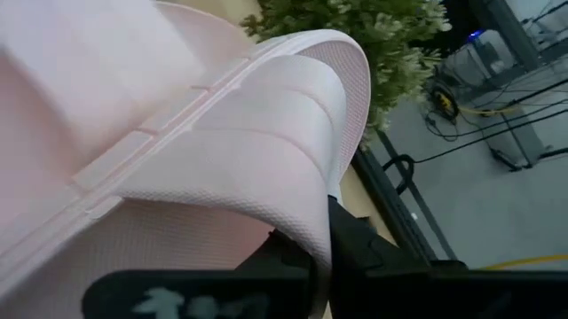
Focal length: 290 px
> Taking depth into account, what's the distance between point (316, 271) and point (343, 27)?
approx. 21.2 centimeters
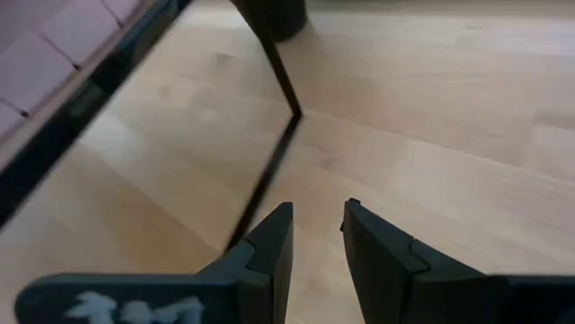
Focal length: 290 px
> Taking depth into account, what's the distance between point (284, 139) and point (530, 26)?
approx. 20.5 centimeters
